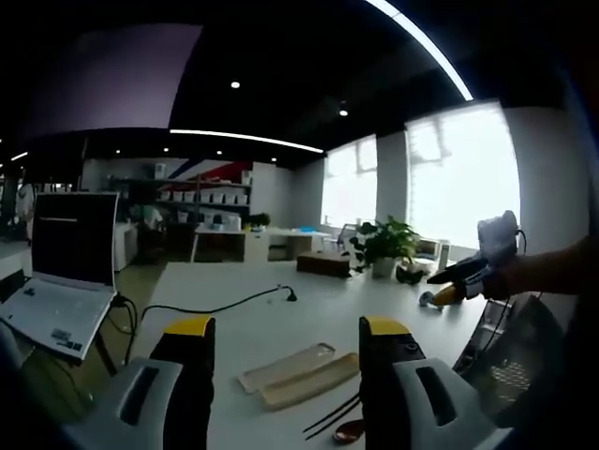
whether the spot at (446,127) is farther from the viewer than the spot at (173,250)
no
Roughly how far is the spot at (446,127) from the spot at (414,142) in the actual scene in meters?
0.66m
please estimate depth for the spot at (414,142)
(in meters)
2.49m
